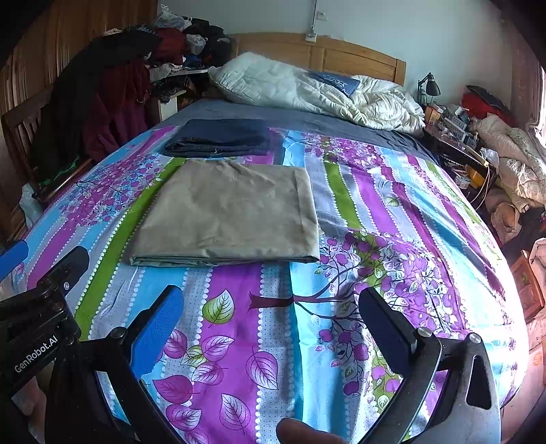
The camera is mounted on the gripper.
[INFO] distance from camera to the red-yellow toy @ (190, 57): no red-yellow toy visible
[INFO] shallower of the spot at pixel (189, 261) and the folded dark-blue garment @ (218, 136): the spot at pixel (189, 261)
[INFO] khaki cotton pants position in the image: (228, 211)
[INFO] distant one of the spot at pixel (342, 324), the spot at pixel (231, 218): the spot at pixel (231, 218)
